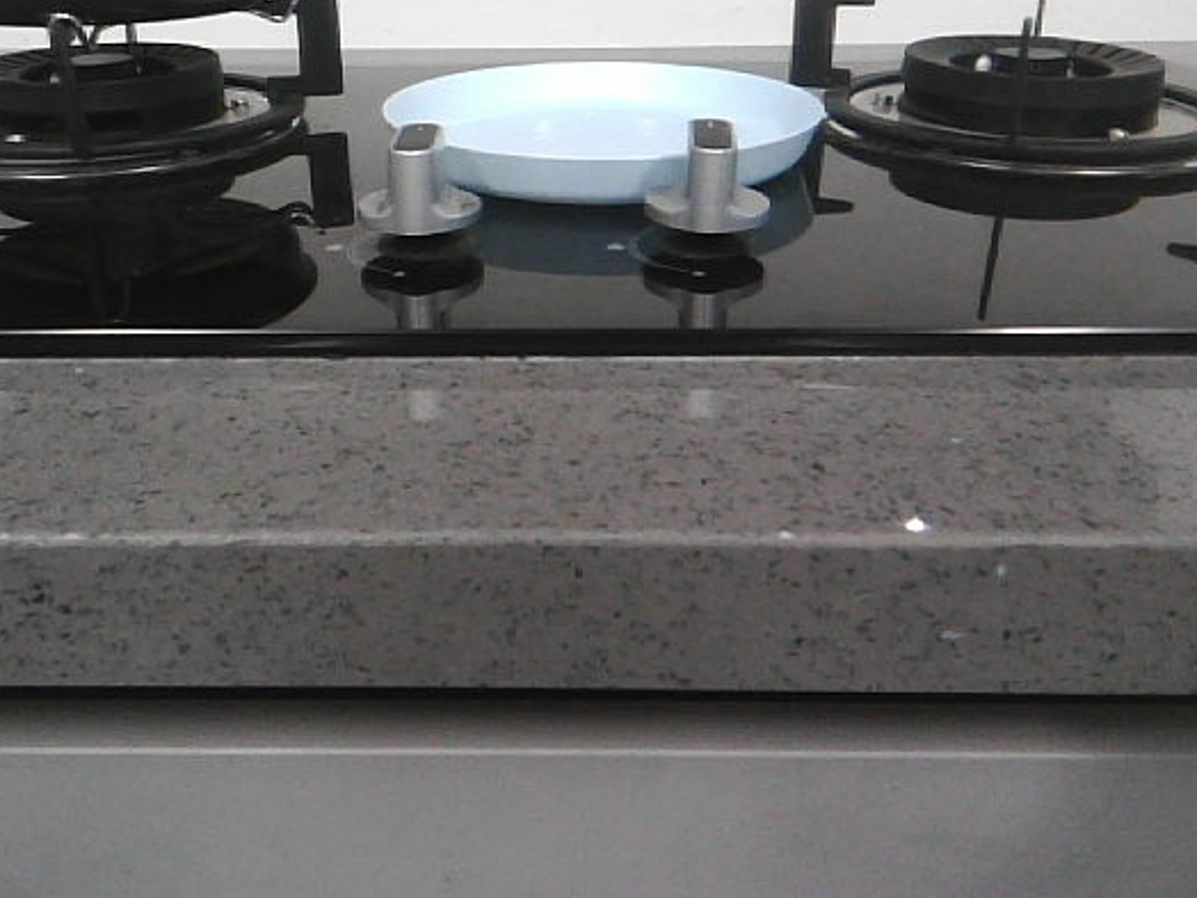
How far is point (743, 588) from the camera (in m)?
0.237
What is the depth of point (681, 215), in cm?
35.3
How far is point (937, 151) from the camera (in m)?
0.467
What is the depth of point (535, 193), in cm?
40.6
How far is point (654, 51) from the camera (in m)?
0.783
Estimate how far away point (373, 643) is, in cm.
24.4
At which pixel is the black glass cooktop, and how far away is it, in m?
(857, 254), 0.835 m
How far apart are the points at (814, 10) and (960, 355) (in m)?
0.289
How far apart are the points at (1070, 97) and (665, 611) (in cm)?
33.8
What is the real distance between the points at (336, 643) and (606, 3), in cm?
61.8
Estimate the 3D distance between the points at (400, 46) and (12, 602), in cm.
61.0
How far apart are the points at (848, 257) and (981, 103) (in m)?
0.359
